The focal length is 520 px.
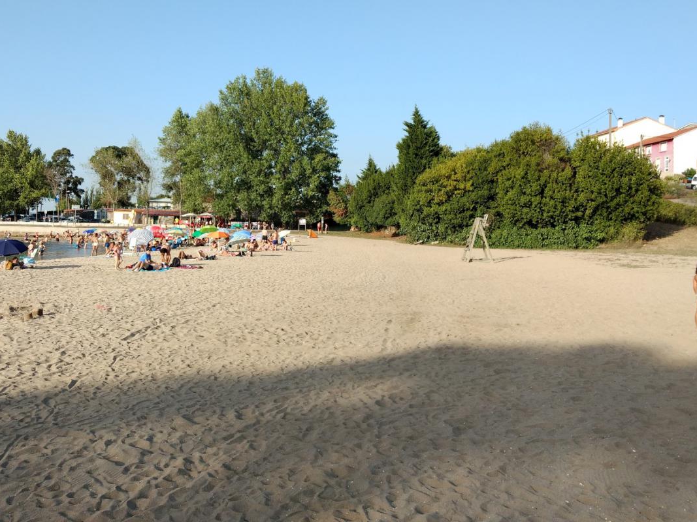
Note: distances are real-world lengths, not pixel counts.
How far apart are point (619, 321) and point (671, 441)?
20.2 ft

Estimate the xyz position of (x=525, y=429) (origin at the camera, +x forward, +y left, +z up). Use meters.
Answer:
(5.31, -1.77, -1.70)

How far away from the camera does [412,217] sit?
4152cm

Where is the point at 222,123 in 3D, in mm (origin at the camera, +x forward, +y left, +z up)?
(55600, 13774, 15002)

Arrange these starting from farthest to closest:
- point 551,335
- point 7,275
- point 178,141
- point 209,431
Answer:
point 178,141
point 7,275
point 551,335
point 209,431

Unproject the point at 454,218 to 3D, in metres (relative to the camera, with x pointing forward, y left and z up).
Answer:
(37.85, -7.65, 3.10)

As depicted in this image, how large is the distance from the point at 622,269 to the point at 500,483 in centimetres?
1839

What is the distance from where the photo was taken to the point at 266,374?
23.4ft

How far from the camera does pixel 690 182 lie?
47.3 metres

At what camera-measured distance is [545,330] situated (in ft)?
32.7

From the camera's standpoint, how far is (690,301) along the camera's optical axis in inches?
502

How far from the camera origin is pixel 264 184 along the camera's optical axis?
183 feet

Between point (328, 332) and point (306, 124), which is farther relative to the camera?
point (306, 124)

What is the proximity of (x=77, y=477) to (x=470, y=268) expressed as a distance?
1919 cm

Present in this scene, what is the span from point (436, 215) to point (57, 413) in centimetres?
3574

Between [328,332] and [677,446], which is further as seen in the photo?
[328,332]

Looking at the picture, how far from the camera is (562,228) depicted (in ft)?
106

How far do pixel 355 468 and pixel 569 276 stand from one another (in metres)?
15.6

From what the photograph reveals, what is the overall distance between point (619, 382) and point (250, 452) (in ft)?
16.3

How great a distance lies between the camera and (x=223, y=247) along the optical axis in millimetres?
30691

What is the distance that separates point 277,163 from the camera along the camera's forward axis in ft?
184

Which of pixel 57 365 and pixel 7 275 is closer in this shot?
pixel 57 365

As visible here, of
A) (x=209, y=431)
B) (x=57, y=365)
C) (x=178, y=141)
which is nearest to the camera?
(x=209, y=431)
